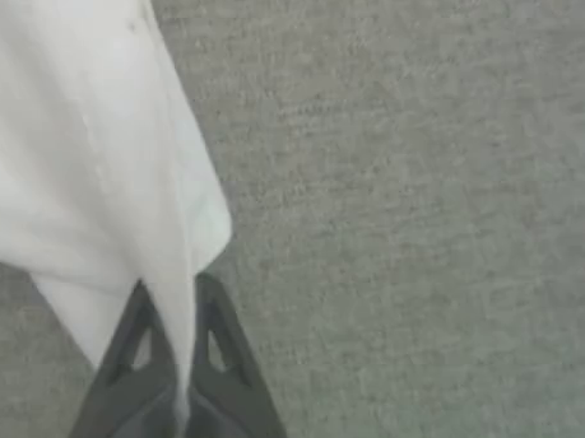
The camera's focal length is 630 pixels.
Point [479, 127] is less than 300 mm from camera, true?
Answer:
yes
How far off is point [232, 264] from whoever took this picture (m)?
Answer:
0.126 m
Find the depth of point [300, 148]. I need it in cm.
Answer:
13.2 cm
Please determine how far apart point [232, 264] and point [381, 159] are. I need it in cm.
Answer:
3.7 cm
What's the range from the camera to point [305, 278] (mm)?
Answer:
126 mm
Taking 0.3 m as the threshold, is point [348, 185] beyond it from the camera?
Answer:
no
